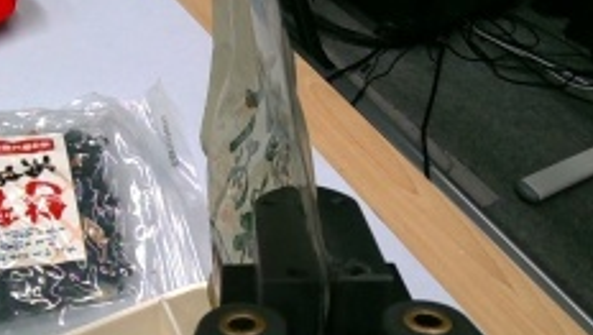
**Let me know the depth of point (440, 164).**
1449 millimeters

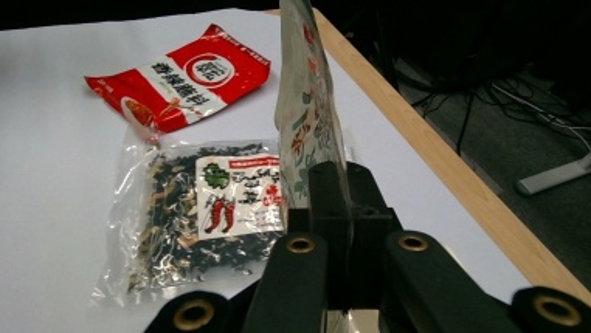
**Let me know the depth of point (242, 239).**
322 millimeters

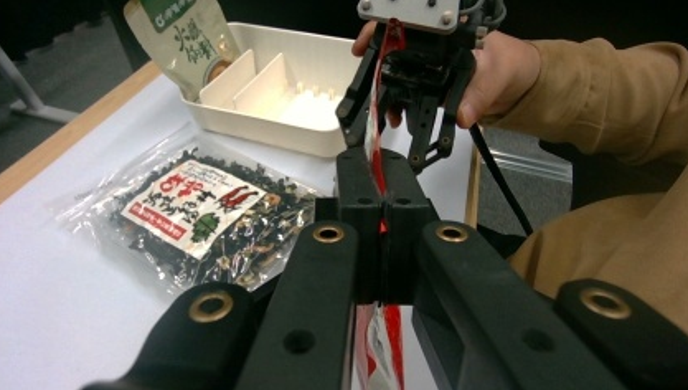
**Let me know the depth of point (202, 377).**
48 millimeters

